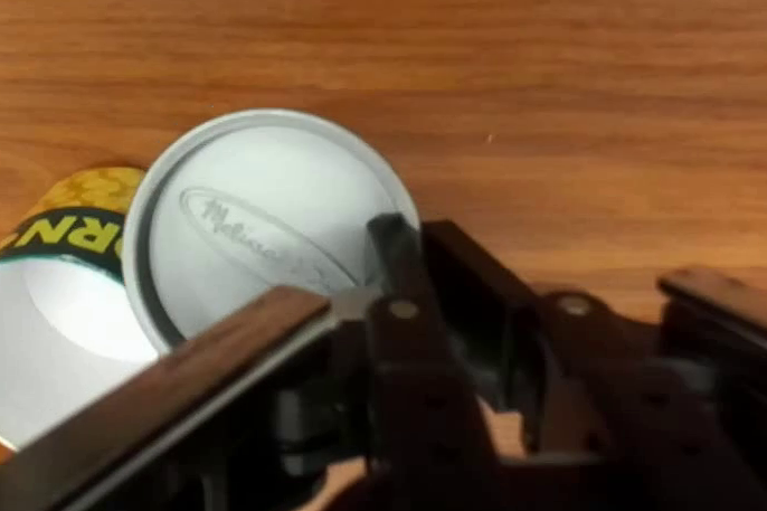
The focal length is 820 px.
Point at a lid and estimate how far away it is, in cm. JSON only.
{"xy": [263, 195], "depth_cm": 17.2}
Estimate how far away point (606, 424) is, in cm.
9.3
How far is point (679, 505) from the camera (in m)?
0.078
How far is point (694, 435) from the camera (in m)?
0.091
